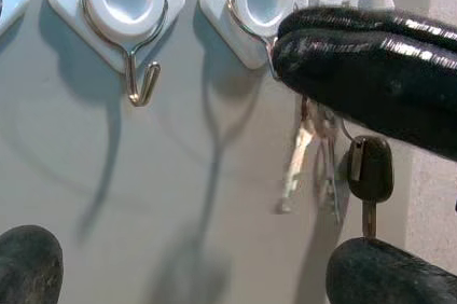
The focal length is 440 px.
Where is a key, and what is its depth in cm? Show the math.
Position in the image: (371, 165)
Edges: (349, 187), (392, 187)
Size in the image = 392 - 349 = 43 px
Physical size ~ 2.1 cm
Distance from the camera = focal length * physical size / size in the image = 440 * 2.1 / 43 = 21.5 cm
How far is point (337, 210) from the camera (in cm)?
23.9
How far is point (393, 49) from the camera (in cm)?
9.9
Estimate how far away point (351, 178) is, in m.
0.23
